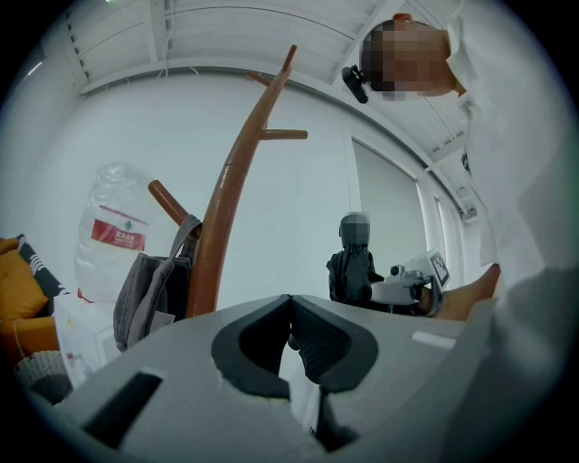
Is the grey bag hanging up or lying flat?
The grey bag is hanging up.

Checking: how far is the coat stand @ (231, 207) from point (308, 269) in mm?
My estimate is 554 mm.

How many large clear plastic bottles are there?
There is one large clear plastic bottle.

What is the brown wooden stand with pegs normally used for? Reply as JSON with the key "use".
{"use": "hanging coats and bags"}

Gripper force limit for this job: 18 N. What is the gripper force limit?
18 N

